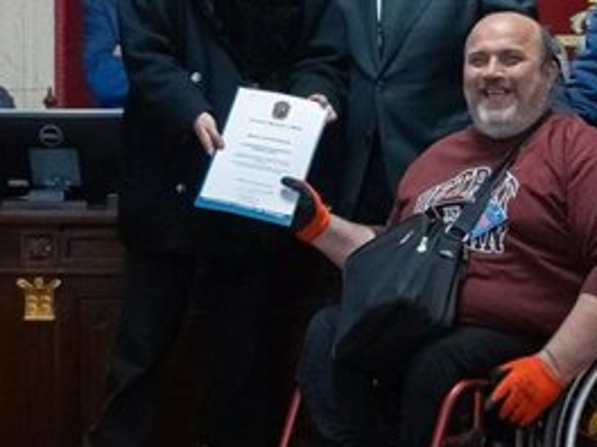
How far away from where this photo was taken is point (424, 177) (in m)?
4.73

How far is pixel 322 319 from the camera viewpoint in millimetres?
4707

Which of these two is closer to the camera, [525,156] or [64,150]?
[525,156]

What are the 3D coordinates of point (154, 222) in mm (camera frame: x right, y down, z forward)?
(-309, -3, 4964)

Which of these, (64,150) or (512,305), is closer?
(512,305)

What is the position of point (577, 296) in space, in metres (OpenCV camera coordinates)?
(0.55, 0.15, 4.51)

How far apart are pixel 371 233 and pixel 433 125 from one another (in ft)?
0.98

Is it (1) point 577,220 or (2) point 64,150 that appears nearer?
(1) point 577,220

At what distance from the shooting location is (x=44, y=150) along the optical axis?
18.8 ft

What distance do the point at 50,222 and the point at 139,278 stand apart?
63 cm

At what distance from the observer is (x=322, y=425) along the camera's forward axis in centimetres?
459

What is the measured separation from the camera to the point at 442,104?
498cm

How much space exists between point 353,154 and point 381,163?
0.21 ft

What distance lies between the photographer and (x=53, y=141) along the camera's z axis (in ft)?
18.7

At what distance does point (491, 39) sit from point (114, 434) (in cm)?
123

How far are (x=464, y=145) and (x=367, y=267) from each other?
0.38 metres

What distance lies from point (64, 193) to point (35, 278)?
263mm

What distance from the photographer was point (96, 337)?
18.4 ft

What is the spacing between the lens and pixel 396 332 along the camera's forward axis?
14.7 feet

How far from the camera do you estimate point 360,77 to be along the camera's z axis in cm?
500

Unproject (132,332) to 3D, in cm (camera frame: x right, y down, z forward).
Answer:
(-36, 24, 504)
